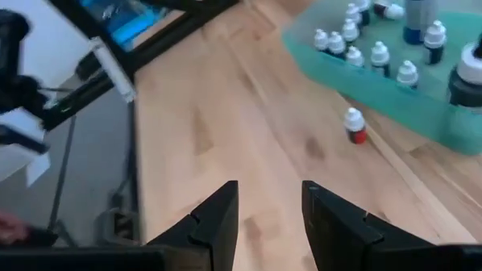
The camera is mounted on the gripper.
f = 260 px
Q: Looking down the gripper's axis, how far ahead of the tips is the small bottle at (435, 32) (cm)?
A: 19.8 centimetres
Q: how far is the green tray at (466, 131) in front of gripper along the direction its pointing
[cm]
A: 10.6 centimetres
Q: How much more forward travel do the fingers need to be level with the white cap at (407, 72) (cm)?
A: 17.4 centimetres
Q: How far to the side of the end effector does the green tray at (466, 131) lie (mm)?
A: right: 166 millimetres
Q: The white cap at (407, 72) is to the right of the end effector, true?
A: yes
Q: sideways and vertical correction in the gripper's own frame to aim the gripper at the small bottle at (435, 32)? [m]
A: right: 0.183 metres / up: 0.071 metres
